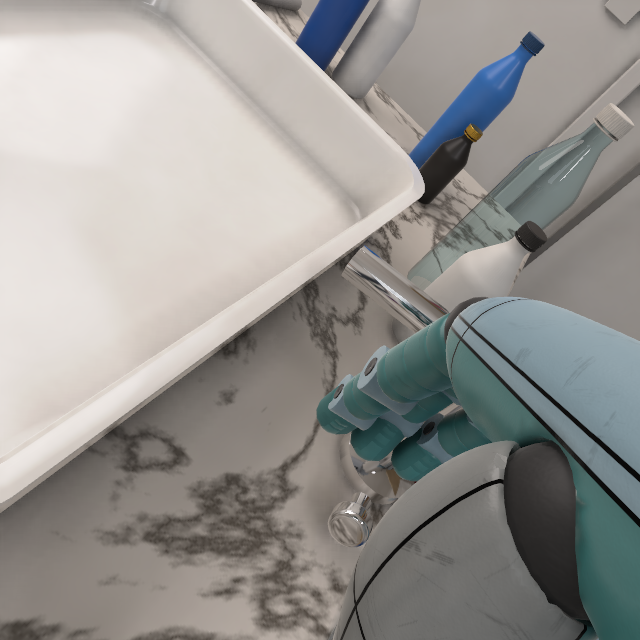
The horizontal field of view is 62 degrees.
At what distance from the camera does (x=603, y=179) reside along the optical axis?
49.38 inches

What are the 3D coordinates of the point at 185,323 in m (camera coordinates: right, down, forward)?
(-0.107, 0.003, 0.428)

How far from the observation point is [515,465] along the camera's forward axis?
0.283 feet

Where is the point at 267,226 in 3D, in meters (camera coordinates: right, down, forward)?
(-0.055, -0.098, 0.563)

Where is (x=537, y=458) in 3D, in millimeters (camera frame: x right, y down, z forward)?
(34, 22, 84)

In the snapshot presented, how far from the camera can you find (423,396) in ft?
0.58

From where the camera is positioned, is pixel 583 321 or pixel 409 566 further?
pixel 583 321

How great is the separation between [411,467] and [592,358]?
15.4 centimetres

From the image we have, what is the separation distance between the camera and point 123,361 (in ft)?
1.24

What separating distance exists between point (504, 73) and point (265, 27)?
0.35 metres

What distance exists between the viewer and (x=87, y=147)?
1.586 feet

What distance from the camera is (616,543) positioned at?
0.217 feet

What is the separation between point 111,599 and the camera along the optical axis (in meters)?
0.30

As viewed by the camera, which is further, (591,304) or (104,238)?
(591,304)

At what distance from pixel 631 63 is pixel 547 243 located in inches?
16.15

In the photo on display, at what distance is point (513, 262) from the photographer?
19.74 inches

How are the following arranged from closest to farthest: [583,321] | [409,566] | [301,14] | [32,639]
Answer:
[409,566]
[583,321]
[32,639]
[301,14]

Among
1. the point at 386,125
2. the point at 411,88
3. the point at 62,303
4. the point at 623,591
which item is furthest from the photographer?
the point at 411,88

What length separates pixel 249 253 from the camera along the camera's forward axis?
52.1 cm

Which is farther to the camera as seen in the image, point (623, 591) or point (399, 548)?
point (399, 548)

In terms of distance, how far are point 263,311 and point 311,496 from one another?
15.3cm

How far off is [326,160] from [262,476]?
1.420ft

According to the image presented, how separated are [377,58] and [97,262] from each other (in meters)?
0.66
